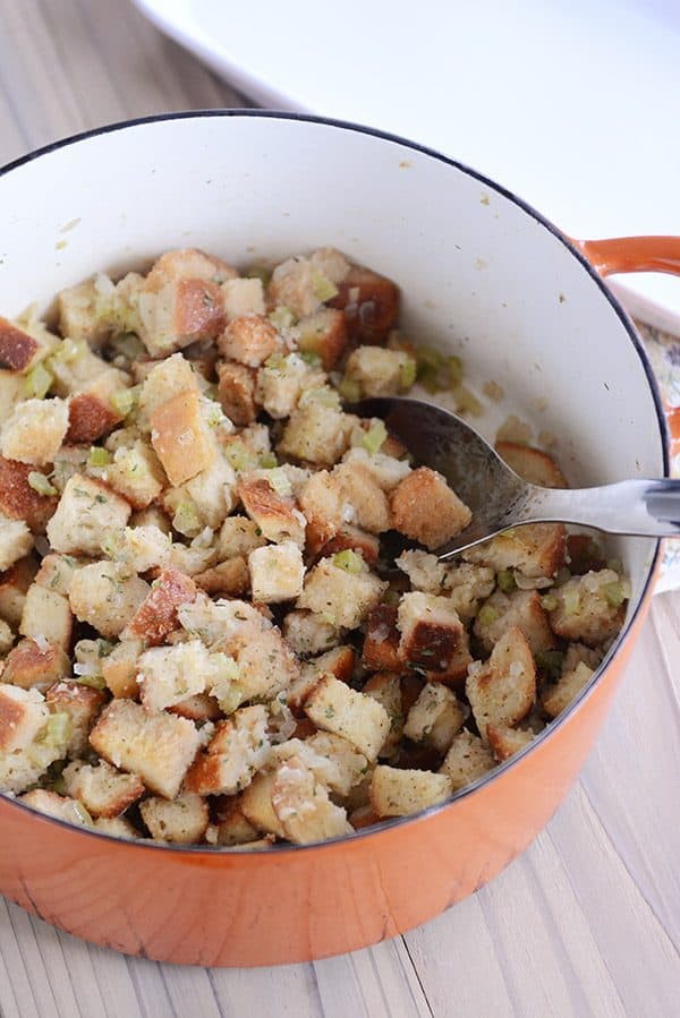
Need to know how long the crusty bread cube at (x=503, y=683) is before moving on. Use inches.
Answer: I'd say 1.4 in.
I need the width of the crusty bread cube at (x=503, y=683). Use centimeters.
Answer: Around 2.2 cm across.
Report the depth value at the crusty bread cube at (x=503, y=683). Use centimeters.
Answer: Close to 56.1 cm.
